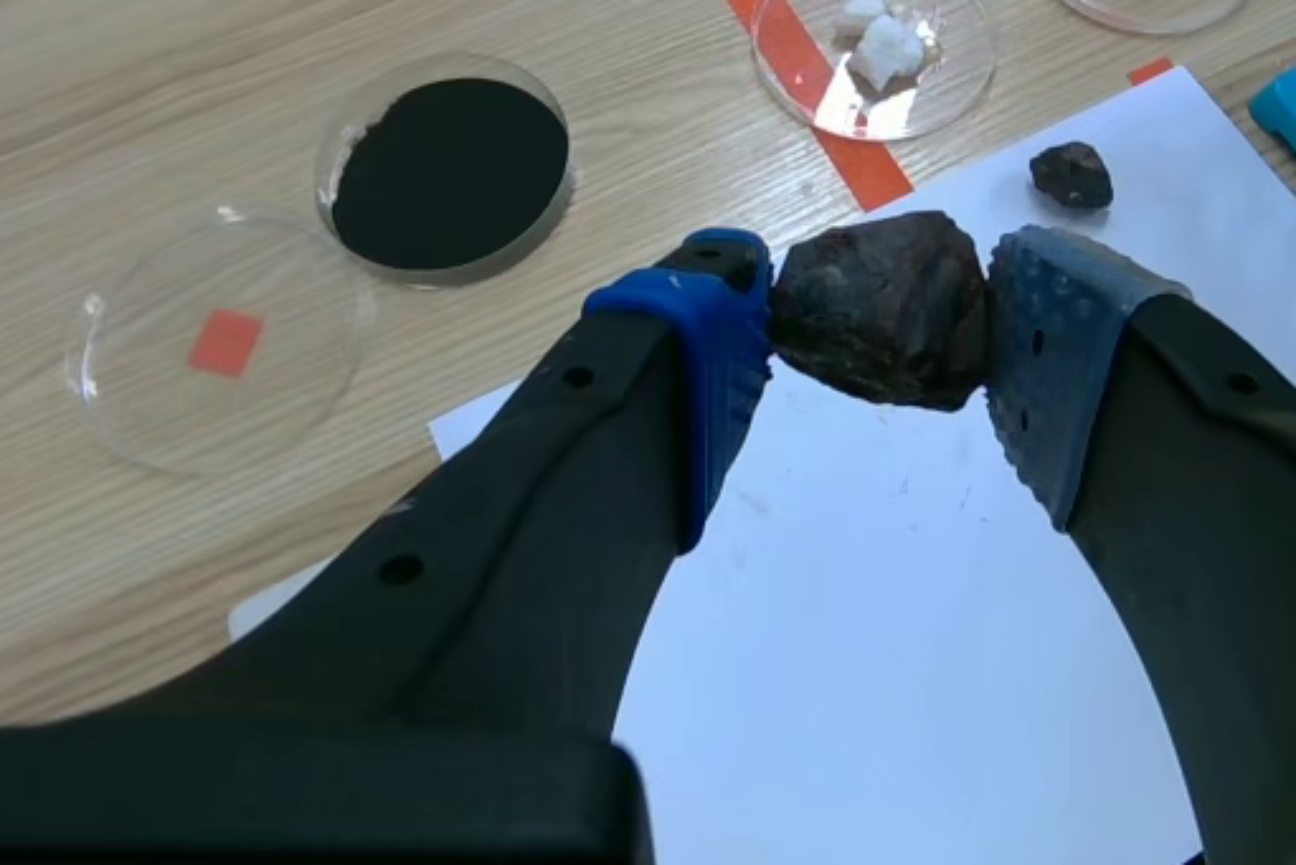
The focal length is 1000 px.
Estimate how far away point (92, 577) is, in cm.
29.2
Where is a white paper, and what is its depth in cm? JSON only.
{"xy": [891, 681], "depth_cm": 28.0}
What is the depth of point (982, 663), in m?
0.282
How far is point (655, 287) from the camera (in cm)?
11.9
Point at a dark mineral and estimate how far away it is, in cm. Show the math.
Pixel: (878, 308)
Edges: (772, 310), (987, 310)
Span in pixels = 987 - 772 = 215 px
Actual span ≈ 3.1 cm
Distance = focal length · actual span / span in pixels = 1000 · 3.1 / 215 = 14.4 cm
